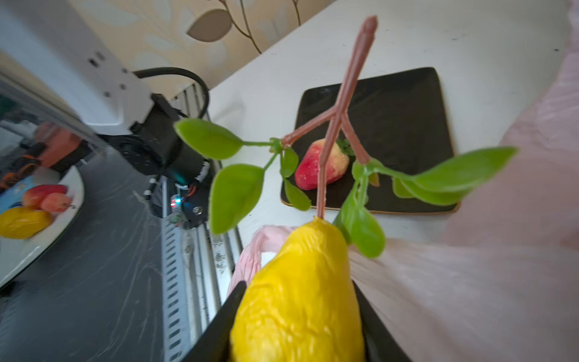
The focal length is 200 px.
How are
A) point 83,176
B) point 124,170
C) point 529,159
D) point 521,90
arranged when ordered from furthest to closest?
point 83,176 > point 124,170 > point 521,90 > point 529,159

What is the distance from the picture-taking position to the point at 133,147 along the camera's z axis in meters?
0.25

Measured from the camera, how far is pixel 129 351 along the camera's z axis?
27.0 centimetres

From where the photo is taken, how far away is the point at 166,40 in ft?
1.57

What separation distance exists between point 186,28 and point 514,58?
0.62 meters

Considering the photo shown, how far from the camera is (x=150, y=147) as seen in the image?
0.840 feet

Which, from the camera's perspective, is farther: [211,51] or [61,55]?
[211,51]

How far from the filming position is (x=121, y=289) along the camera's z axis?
323 millimetres

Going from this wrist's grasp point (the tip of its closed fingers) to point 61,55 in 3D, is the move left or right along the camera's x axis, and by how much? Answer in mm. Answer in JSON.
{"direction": "left", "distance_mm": 196}

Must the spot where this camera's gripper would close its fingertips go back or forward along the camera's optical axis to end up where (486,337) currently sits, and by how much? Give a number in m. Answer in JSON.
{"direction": "forward", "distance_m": 0.072}

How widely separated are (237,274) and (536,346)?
0.28 meters

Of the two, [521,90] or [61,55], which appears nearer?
[61,55]

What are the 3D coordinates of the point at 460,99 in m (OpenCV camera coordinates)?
(0.219, -0.095, 0.269)

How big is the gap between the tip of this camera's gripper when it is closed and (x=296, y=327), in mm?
36

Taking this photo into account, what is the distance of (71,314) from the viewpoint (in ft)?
1.10

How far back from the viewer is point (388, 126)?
0.27 metres

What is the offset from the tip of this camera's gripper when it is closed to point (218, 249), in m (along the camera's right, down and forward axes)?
(-0.112, 0.051, 0.201)

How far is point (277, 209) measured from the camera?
0.29 metres

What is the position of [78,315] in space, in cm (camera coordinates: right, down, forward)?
(-35.4, 21.3, 33.0)

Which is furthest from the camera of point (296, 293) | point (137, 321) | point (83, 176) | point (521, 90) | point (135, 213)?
point (83, 176)

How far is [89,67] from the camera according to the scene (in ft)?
0.62

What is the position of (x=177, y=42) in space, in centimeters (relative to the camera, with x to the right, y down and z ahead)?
(-28.7, -30.0, 48.9)

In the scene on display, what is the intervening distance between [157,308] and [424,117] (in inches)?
17.00

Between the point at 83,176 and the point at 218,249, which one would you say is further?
the point at 83,176

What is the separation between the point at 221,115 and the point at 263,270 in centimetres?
43.7

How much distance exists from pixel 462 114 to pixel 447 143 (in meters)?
0.07

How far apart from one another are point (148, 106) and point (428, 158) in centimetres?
33.9
